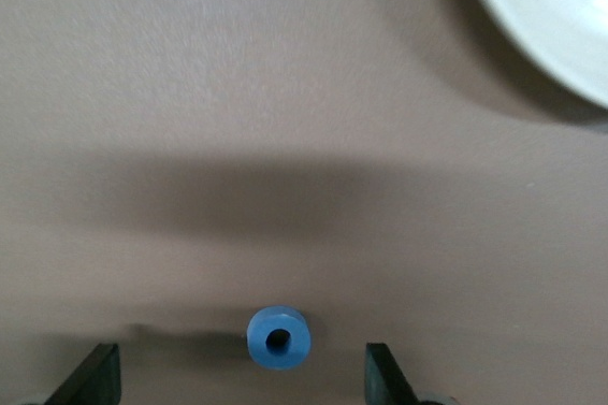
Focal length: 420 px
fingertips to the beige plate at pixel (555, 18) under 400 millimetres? Yes.
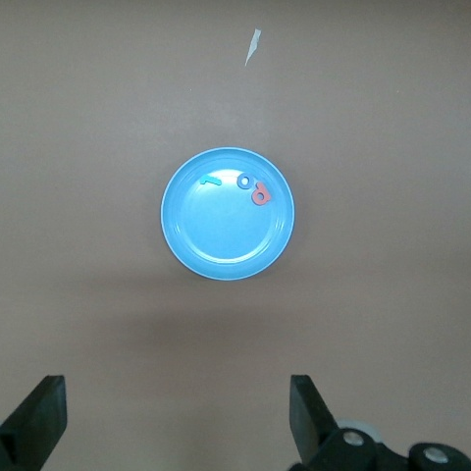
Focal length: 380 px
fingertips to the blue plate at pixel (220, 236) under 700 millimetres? Yes.
